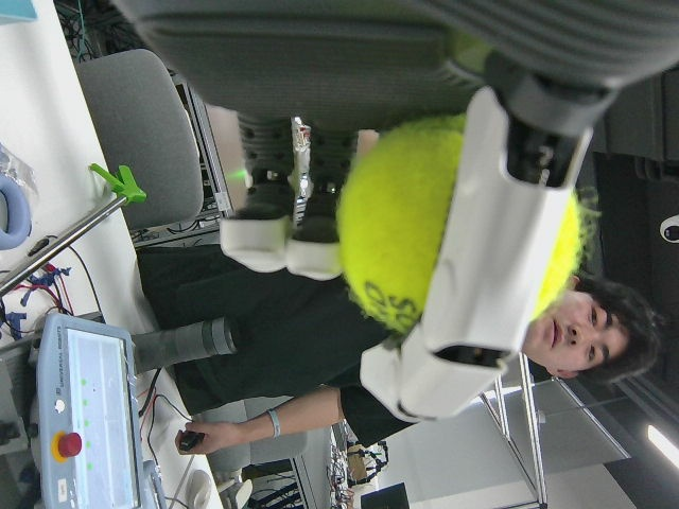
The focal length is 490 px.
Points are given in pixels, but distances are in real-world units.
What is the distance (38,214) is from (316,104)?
2.602 ft

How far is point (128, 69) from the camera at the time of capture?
106.9cm

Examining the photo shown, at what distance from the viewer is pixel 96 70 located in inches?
41.18

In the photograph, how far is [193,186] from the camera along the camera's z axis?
3.865 ft

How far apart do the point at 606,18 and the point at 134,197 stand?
3.469 feet

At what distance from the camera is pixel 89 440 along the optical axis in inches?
26.62

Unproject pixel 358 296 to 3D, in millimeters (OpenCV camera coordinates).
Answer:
(4, 11, 121)

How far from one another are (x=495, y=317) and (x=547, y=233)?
0.016 m

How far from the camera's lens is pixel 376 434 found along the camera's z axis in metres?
1.266

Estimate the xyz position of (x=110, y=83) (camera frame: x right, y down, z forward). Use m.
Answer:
(-0.499, -0.367, 1.062)

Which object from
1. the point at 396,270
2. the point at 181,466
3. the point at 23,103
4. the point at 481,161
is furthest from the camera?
the point at 181,466

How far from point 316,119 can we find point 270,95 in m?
0.013

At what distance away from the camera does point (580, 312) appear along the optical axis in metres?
0.994

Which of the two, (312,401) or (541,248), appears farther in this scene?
(312,401)

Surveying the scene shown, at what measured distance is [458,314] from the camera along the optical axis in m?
0.083

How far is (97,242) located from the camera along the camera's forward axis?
90.1cm

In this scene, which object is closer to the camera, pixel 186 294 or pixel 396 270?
pixel 396 270

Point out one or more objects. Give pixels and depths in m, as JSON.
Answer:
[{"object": "ball", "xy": [403, 232], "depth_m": 0.100}, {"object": "seated person", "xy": [264, 318], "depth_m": 1.061}]
